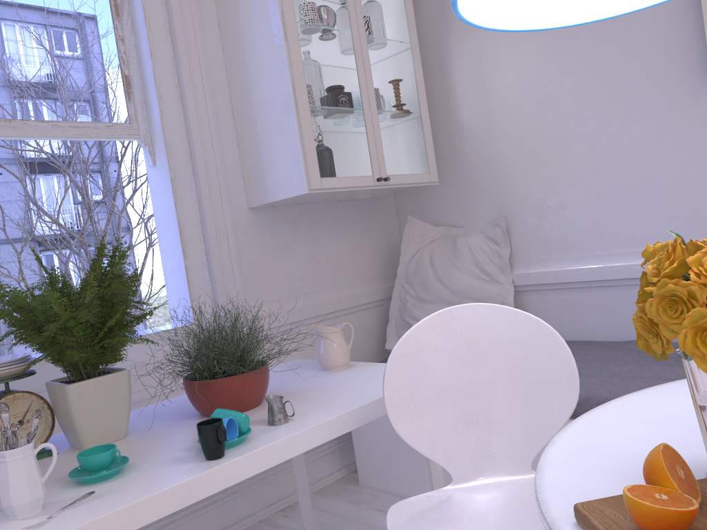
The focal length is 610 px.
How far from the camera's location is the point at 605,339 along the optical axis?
2.54 meters

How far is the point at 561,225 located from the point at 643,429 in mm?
1655

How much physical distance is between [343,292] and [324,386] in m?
1.14

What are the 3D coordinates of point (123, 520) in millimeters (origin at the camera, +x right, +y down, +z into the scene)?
(-413, 459, 1098)

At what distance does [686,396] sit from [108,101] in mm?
2148

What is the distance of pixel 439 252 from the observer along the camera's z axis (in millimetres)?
2907

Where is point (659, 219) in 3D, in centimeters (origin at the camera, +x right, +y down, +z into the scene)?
(117, -17, 233)

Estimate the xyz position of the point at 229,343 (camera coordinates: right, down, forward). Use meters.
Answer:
(-0.34, 0.21, 1.67)

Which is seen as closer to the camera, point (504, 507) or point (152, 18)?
point (504, 507)

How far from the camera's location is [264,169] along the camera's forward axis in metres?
2.47

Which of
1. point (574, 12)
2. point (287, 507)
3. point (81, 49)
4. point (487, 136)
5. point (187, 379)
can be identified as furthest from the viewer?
point (487, 136)

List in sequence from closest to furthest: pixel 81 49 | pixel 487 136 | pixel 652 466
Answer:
pixel 652 466 < pixel 81 49 < pixel 487 136

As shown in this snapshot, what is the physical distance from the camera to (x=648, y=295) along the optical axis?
0.86 meters

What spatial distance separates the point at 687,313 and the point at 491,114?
2.15 meters

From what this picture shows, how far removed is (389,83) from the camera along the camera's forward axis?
267 centimetres

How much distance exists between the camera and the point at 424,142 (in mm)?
2813

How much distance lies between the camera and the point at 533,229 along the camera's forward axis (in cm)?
271

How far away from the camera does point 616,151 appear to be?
2.41 m

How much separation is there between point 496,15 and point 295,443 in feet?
3.32

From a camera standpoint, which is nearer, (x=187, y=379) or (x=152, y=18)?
(x=187, y=379)

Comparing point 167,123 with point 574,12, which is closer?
point 574,12

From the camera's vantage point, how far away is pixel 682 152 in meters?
2.25

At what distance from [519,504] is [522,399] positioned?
0.76 feet
